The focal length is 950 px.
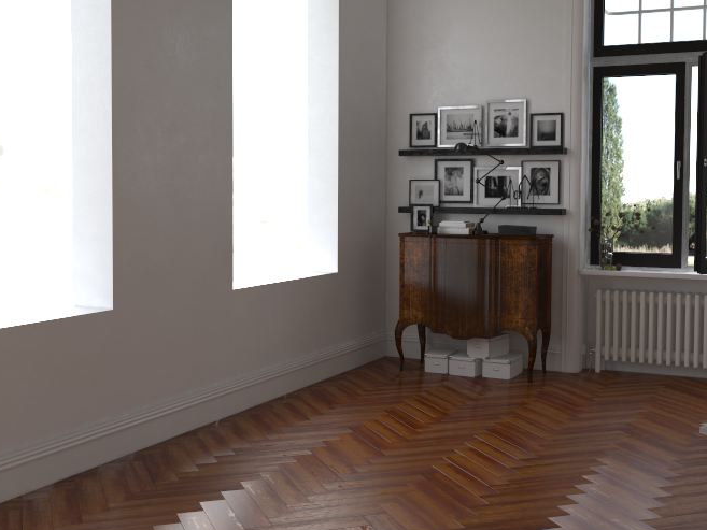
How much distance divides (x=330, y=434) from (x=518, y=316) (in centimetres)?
236

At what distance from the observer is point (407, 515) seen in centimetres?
467

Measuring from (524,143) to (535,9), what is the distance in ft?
3.85

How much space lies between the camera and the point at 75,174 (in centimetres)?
560

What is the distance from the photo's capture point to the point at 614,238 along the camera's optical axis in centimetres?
841

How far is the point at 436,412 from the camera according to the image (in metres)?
6.84

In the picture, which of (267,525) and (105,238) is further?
(105,238)

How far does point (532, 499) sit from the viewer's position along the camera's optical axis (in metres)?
4.93

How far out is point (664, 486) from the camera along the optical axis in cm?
516

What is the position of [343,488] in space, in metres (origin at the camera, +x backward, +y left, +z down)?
(-5.08, 0.05, 1.18)

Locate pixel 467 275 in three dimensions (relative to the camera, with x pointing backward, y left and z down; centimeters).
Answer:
(-799, -95, 9)

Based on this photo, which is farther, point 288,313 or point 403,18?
point 403,18

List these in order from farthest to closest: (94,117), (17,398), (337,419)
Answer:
1. (337,419)
2. (94,117)
3. (17,398)

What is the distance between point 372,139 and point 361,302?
1.50m

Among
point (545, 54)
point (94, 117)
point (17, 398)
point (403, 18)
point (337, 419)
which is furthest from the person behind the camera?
point (403, 18)

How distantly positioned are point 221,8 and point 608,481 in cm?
388

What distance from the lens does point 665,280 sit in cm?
814

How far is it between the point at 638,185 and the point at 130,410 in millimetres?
4844

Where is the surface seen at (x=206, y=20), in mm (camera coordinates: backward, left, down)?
(-6253, 974, -1615)

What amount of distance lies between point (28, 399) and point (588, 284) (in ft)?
17.4

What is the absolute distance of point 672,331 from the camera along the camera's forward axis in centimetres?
815

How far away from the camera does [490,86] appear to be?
27.9 feet
